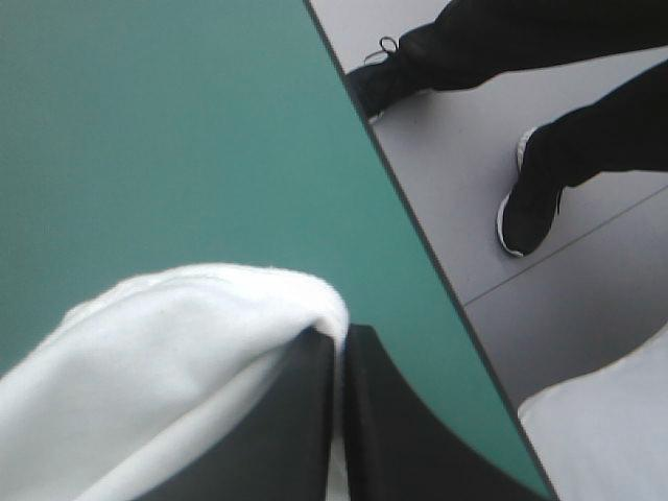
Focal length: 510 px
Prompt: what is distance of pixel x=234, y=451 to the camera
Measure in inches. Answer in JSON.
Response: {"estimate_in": 2.8}

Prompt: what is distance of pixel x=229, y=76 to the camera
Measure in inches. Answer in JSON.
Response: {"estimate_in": 6.2}

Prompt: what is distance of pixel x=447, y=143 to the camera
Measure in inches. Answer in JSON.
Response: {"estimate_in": 34.3}

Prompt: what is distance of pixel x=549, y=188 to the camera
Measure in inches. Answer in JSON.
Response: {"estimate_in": 31.8}

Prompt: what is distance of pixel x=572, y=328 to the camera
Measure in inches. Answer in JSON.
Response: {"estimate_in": 34.3}

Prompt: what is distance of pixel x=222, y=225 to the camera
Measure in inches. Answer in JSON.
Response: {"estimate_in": 5.7}

